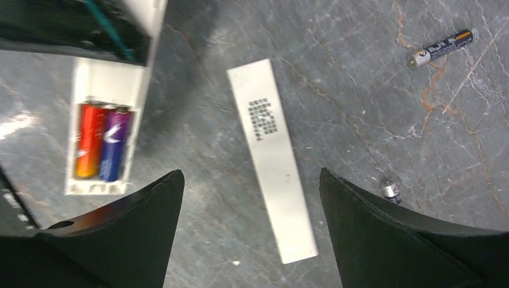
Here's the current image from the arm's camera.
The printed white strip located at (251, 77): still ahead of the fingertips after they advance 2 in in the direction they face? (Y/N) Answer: Y.
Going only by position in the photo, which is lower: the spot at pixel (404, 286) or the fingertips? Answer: The spot at pixel (404, 286).
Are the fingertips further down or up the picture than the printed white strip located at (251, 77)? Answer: Down.
